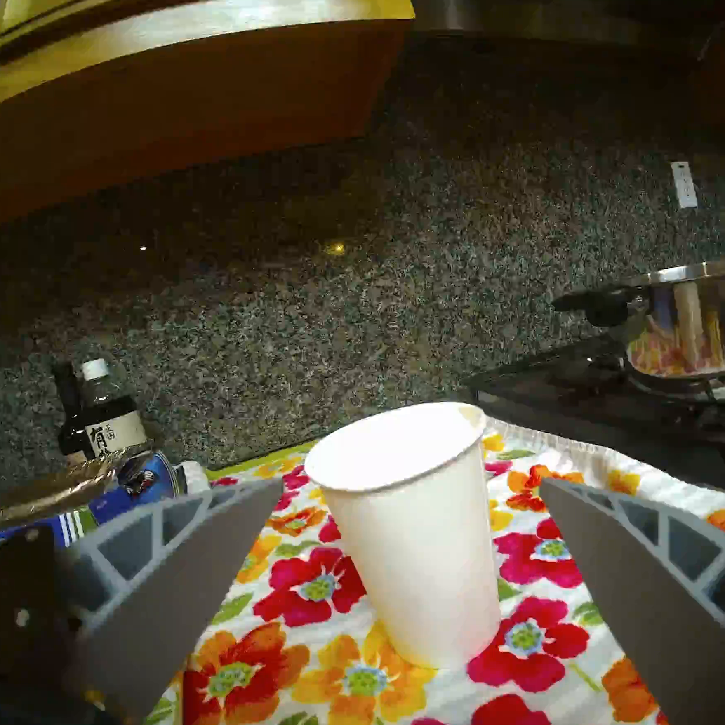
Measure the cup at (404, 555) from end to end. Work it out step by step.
Actual span ≈ 12.4 cm
Endpoints: (392, 410), (413, 663)
Span in the image = √((413 − 392)² + (663 − 410)²) = 254 px
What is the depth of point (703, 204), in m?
0.891
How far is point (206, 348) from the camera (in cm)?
58.6
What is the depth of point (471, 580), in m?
0.165
